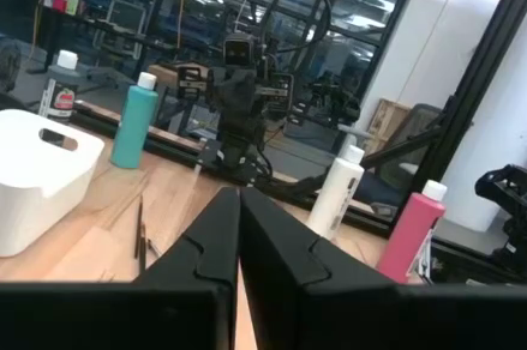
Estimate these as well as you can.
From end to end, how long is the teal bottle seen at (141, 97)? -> around 16.6 centimeters
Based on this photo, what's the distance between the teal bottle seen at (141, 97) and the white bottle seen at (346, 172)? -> They're about 35.5 centimeters apart.
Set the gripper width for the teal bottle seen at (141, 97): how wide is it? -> Around 4.8 centimeters across.
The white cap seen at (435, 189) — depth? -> I'd estimate 58.2 centimeters.
